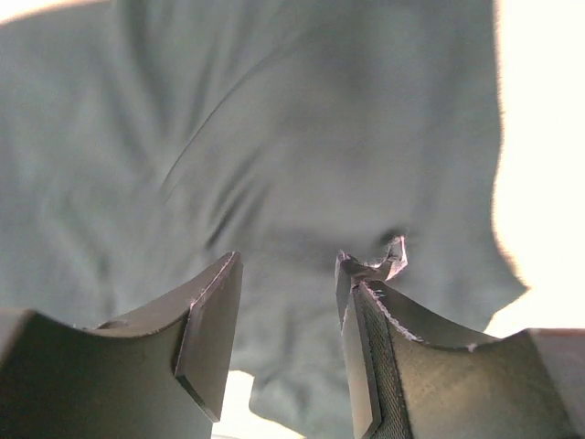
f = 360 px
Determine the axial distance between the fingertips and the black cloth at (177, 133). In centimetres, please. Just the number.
9.9

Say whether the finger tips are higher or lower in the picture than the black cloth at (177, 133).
lower

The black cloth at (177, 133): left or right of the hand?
left

